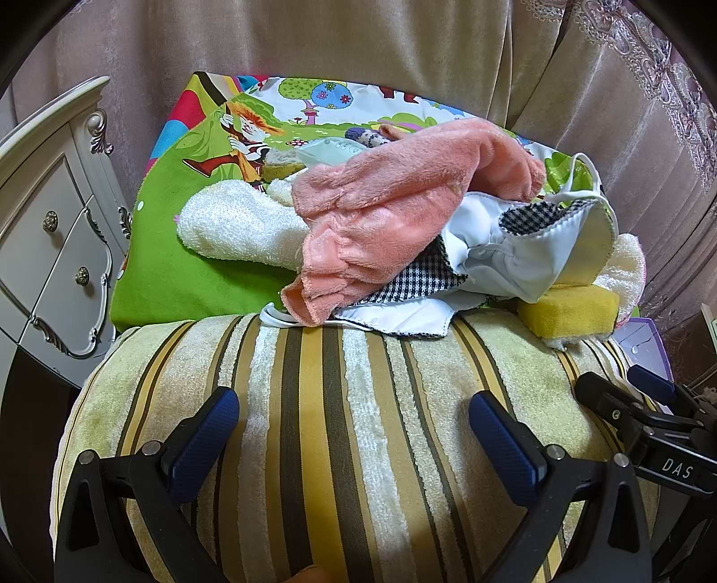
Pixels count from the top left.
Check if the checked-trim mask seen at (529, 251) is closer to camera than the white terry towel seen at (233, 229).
yes
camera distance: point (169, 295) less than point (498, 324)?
no
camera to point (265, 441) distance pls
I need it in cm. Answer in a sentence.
Point (265, 441) lies at roughly 9.7 centimetres from the camera.
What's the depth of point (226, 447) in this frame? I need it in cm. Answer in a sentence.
The distance from the camera to point (226, 447) is 9.3 centimetres.
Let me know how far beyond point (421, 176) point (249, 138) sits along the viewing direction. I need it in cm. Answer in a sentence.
Point (249, 138) sits deeper in the scene than point (421, 176), by 23.5 centimetres.
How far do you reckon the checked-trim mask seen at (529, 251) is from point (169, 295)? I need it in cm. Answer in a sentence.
The real-world distance between the checked-trim mask seen at (529, 251) and point (169, 295) is approximately 25.7 centimetres.
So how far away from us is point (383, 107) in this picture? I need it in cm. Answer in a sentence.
In camera coordinates, point (383, 107) has a depth of 54.0 centimetres.
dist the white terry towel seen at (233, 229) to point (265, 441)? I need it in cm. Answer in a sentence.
A string stretched from the white terry towel seen at (233, 229) to point (265, 441) would measure 15.2 centimetres.
